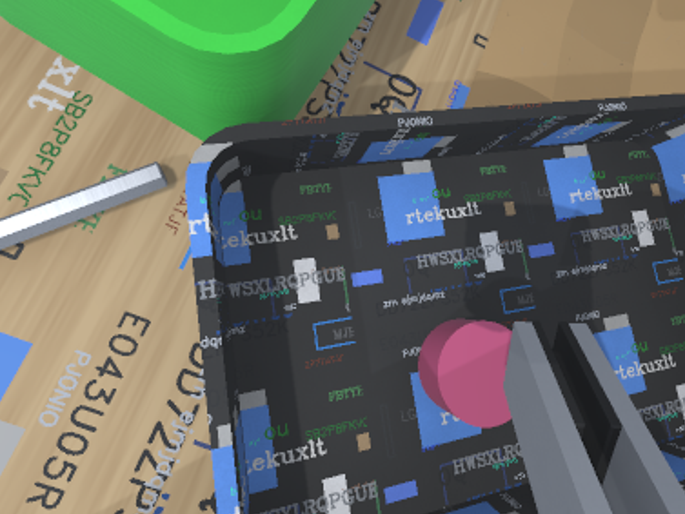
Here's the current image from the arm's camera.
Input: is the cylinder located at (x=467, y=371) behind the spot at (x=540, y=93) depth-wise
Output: Nope
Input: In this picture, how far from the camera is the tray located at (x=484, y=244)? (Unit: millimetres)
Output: Approximately 185 mm
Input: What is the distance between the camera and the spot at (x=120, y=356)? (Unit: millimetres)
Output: Approximately 164 mm
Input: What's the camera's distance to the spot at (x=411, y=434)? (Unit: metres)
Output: Approximately 0.174 m
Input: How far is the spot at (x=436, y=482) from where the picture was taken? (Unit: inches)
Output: Approximately 6.8 in
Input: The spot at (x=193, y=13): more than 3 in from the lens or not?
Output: Yep
